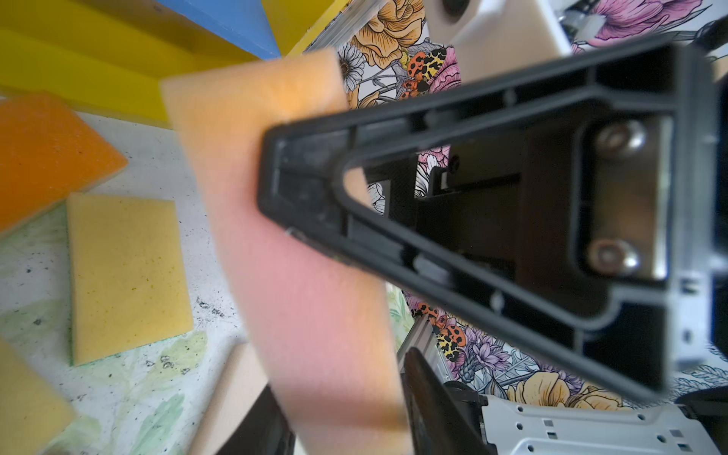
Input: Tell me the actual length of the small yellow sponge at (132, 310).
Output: 0.114 meters
